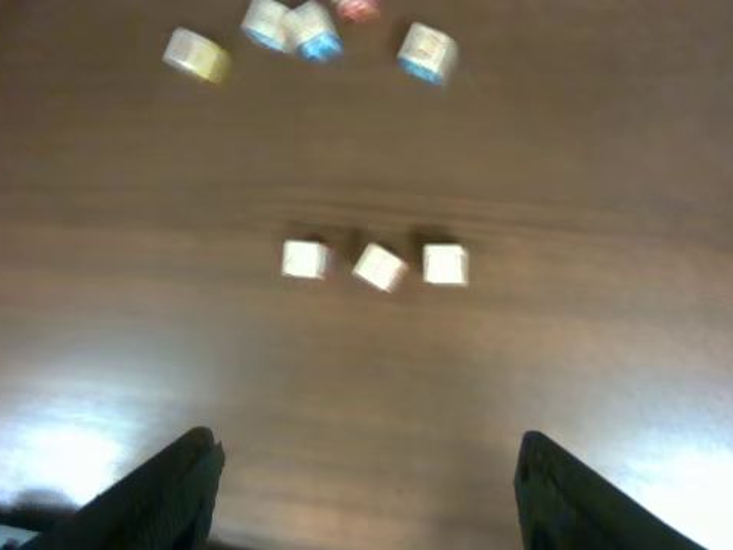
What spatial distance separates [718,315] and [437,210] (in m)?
0.250

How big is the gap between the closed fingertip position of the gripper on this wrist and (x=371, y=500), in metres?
0.409

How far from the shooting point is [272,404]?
487 millimetres

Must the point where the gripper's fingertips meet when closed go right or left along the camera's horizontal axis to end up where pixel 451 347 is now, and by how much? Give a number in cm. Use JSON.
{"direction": "right", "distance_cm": 7.8}

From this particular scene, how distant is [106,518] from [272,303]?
43.5cm

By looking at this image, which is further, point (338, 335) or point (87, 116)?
point (87, 116)

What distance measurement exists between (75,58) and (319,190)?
33.4 cm

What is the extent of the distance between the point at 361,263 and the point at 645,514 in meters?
0.381

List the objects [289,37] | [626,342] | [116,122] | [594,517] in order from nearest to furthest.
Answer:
[594,517] < [626,342] < [289,37] < [116,122]

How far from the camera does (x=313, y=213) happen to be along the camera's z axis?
19.14 inches

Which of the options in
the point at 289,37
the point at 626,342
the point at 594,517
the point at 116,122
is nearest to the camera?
the point at 594,517

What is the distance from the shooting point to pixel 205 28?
0.519 meters

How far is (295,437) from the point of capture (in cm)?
48.1

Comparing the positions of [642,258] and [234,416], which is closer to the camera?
[642,258]

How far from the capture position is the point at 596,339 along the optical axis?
1.404 ft

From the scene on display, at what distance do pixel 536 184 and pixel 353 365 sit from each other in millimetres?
237

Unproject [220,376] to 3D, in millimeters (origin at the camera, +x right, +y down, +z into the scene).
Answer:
(-148, 103, 500)

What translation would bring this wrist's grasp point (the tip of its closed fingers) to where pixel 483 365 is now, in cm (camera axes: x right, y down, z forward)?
(10.6, 4.7, 35.2)

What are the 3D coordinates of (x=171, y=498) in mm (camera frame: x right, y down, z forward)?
(-29, 34, 74)

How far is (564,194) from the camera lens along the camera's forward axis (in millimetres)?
438

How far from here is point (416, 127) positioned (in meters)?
0.468

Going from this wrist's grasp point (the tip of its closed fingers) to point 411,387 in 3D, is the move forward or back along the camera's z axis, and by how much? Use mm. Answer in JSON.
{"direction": "forward", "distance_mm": 365}

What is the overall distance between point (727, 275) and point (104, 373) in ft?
1.976

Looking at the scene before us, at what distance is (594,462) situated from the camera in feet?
1.392

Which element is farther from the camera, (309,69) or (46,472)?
(46,472)

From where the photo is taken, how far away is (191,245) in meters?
0.512

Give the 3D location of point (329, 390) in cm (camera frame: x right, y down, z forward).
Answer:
(-3.6, 11.0, 47.6)
